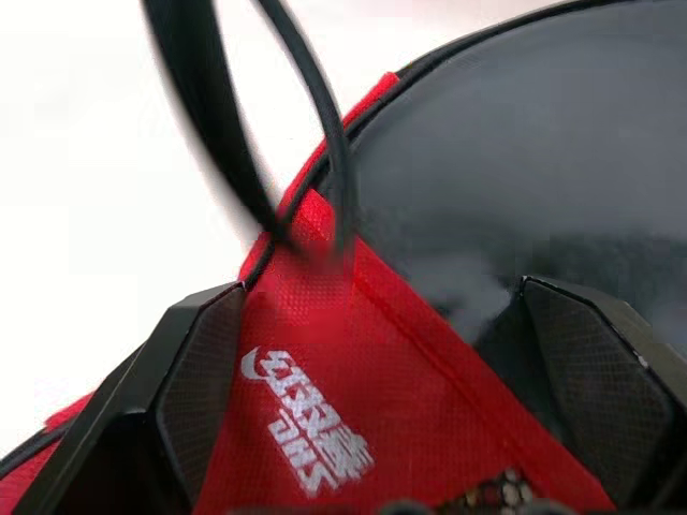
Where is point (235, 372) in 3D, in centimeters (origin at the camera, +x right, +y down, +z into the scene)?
(-2.2, 2.5, 9.2)

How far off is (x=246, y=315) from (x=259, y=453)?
3.1 cm

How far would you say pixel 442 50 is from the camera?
0.132 metres

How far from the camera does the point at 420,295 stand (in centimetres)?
10.2

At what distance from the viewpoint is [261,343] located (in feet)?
0.315

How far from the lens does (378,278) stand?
0.102 meters

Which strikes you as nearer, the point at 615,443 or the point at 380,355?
the point at 615,443

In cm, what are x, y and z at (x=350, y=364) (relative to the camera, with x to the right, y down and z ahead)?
(0.3, 2.4, 9.3)

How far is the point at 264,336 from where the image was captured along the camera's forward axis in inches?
3.82

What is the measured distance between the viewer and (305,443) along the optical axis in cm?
8.9

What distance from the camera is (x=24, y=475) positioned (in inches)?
3.58

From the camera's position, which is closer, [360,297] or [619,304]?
[619,304]

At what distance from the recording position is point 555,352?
83 millimetres

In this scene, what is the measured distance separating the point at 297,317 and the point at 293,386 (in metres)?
0.016

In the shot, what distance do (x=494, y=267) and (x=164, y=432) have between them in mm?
78

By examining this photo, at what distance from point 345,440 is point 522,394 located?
0.131 feet

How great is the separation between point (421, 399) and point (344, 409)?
0.016m

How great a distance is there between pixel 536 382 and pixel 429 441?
0.028 m

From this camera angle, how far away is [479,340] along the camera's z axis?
0.318 feet

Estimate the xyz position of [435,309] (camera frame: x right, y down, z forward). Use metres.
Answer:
(0.023, 0.012, 0.100)

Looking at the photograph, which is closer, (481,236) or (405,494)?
(405,494)
